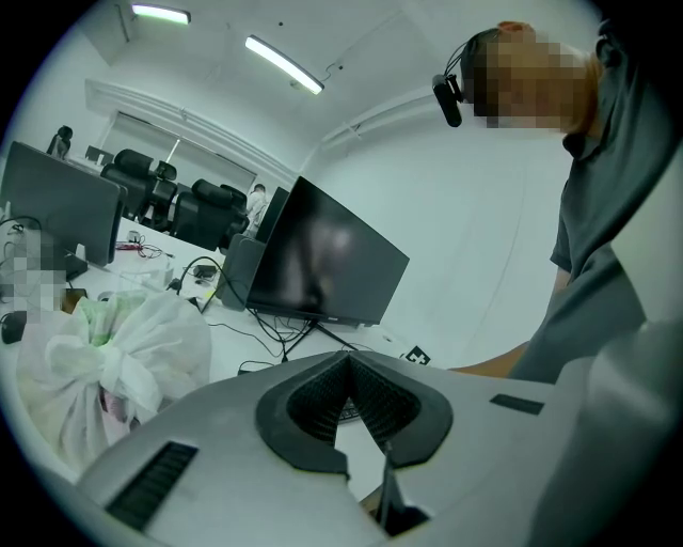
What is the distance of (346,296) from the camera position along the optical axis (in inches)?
22.75

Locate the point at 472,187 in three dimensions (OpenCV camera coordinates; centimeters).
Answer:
(95.7, -63.5, 92.2)

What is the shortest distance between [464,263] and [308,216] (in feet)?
3.164

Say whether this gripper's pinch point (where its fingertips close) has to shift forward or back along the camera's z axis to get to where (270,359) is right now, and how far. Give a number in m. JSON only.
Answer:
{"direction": "forward", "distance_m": 0.278}

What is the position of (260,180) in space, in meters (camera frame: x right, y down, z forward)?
(-1.630, -1.847, 2.734)

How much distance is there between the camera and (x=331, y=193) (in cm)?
245.7

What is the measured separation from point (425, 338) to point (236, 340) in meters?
0.979

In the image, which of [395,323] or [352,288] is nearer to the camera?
[352,288]

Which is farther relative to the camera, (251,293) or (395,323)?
(395,323)

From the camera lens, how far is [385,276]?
67.1cm

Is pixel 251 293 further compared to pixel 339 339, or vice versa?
pixel 339 339

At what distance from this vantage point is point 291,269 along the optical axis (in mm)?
426

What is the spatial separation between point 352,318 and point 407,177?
4.942 ft

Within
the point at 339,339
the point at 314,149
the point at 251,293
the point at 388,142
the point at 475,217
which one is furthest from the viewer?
the point at 314,149

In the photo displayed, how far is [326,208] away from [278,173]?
3.100m

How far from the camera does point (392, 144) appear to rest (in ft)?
5.805

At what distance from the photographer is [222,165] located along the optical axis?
7.531 ft

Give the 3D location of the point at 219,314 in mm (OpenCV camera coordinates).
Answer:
(-389, 131, 426)

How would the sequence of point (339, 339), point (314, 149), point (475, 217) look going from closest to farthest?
1. point (339, 339)
2. point (475, 217)
3. point (314, 149)

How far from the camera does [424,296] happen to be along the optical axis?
0.992 metres

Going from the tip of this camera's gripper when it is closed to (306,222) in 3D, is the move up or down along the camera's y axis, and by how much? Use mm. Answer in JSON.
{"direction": "up", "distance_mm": 185}

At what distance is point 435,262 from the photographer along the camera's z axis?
1002 mm

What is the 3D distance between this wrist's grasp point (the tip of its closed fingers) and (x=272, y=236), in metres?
0.344

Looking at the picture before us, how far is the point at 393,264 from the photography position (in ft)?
2.218

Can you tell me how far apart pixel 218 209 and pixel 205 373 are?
57.94 inches

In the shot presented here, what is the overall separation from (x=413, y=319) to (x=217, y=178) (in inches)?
150.22

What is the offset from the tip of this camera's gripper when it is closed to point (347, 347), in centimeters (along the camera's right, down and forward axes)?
(1.0, 25.9, 52.6)
